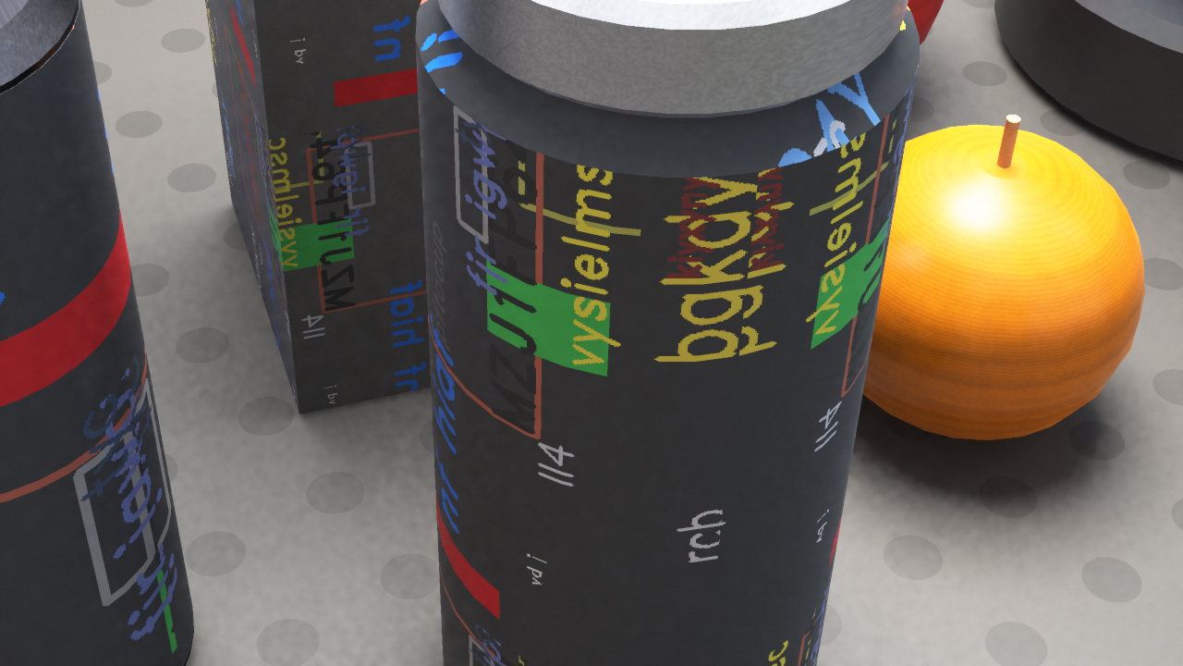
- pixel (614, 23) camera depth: 20 centimetres
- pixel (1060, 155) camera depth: 34 centimetres
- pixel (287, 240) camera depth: 34 centimetres
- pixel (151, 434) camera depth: 28 centimetres
